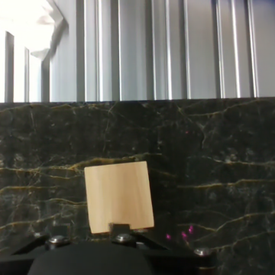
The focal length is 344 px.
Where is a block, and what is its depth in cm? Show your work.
Location: (117, 196)
Endpoints: (86, 200), (150, 193)
Size in pixels = √((150 − 86)² + (200 − 193)²) = 64 px
Real size ≈ 6.1 cm
Distance = focal length × real size ÷ size in pixels = 344 × 6.1 ÷ 64 = 32.8 cm
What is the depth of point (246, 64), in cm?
40.7
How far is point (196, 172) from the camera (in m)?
0.39
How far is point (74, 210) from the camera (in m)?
0.37
